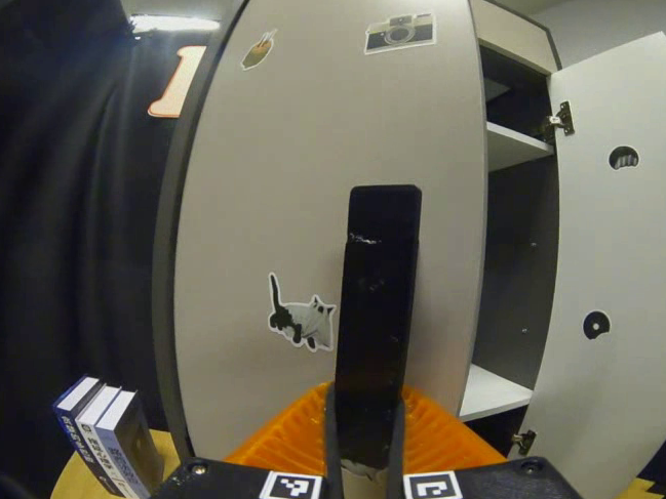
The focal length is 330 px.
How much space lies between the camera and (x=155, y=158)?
773 mm

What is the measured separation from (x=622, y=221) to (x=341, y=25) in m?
0.387

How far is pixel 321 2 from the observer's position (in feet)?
0.666

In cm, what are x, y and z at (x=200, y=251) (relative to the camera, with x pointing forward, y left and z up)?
(24.5, 10.5, -0.2)

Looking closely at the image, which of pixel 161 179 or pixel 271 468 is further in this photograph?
pixel 161 179

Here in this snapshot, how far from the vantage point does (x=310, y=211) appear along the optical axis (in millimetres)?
183

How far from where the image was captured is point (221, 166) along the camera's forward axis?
23.9cm

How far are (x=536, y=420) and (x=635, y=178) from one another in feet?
1.391

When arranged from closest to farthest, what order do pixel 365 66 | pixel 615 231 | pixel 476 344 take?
pixel 365 66
pixel 615 231
pixel 476 344

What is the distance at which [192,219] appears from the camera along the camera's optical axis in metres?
0.255

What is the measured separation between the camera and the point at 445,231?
142mm

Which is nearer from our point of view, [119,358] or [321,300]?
[321,300]

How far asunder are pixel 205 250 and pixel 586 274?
44.3 cm

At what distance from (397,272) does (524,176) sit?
1.639 ft

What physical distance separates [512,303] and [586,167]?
294 millimetres

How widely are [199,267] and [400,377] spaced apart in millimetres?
188

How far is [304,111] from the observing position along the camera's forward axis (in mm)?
194

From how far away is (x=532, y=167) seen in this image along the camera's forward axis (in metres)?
0.466

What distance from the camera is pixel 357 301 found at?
4.97 inches

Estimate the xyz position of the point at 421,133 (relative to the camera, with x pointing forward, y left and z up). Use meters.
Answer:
(0.152, -0.044, 0.066)

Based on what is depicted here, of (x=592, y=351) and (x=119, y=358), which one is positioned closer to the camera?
(x=592, y=351)

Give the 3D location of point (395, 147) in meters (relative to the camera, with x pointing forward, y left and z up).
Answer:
(0.159, -0.032, 0.060)

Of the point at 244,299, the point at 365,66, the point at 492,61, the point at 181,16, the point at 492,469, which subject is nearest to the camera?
the point at 492,469
